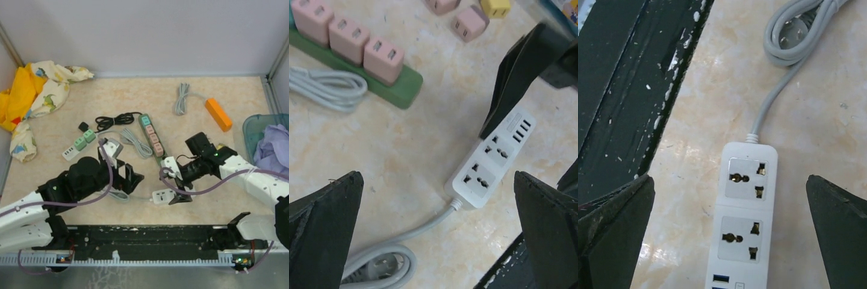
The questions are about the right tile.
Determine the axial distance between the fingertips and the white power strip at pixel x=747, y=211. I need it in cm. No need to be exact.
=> Around 2 cm.
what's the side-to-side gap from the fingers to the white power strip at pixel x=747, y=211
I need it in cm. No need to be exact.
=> 1 cm right.
